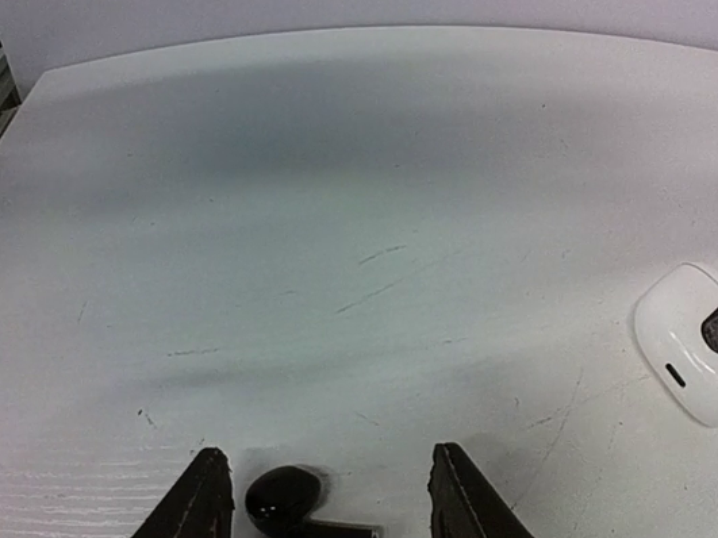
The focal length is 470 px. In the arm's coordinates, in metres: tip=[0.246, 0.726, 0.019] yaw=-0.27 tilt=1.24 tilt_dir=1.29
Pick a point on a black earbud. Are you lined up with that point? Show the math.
Black earbud: at (281, 498)
Going straight down, the gripper lands at: (330, 485)
Offset right in the image ≈ -0.011 m
Offset up in the image ≈ -0.005 m
Image right, in the arm's axes = (cos(yaw), sin(yaw)) = (cos(-0.27), sin(-0.27)) = (0.964, -0.267)
Image up, in the arm's axes = (-sin(yaw), cos(yaw)) = (0.267, 0.964)
Move = offset right · image right + offset up · image up = -0.011 · (0.964, -0.267) + (-0.005) · (0.267, 0.964) = (-0.012, -0.002) m
Target = tip + move = (0.246, 0.726) + (-0.012, -0.002) = (0.234, 0.724) m
Distance to move = √((-0.012)² + (-0.002)²) = 0.012 m
Lined up (within 0.02 m)? 0.012 < 0.02, so yes
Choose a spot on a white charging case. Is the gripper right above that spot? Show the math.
White charging case: at (705, 342)
Going straight down, the gripper lands at: (330, 485)
Offset right in the image ≈ 0.106 m
Offset up in the image ≈ 0.018 m
Image right, in the arm's axes = (cos(yaw), sin(yaw)) = (cos(-0.27), sin(-0.27)) = (0.964, -0.267)
Image up, in the arm's axes = (-sin(yaw), cos(yaw)) = (0.267, 0.964)
Move = offset right · image right + offset up · image up = 0.106 · (0.964, -0.267) + 0.018 · (0.267, 0.964) = (0.107, -0.011) m
Target = tip + move = (0.246, 0.726) + (0.107, -0.011) = (0.353, 0.715) m
Distance to move = √(0.107² + (-0.011)²) = 0.108 m
Lined up (within 0.02 m)? 0.108 ≥ 0.02, so no
